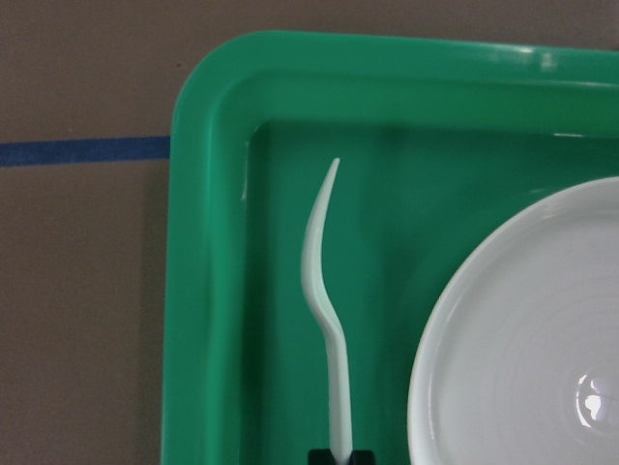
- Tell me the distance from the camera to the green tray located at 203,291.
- 16.6 centimetres
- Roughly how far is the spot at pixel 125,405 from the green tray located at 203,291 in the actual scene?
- 7.1 centimetres
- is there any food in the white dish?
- No, the part of the dish in view is empty.
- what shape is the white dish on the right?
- It looks round, though part of it is cut off by the frame.
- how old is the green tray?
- can't tell from the photo
